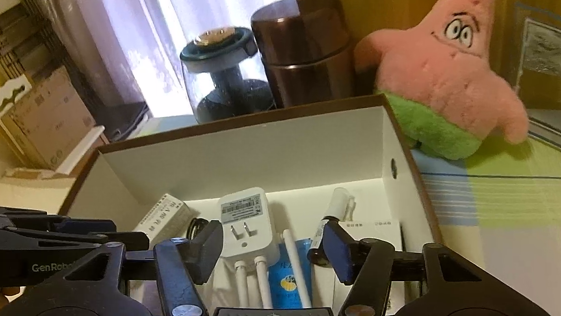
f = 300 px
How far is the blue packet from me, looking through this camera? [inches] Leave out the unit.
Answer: 10.2
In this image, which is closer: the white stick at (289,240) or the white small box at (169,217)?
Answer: white stick
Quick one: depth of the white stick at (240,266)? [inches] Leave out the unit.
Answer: 10.6
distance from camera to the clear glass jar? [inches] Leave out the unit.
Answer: 14.2
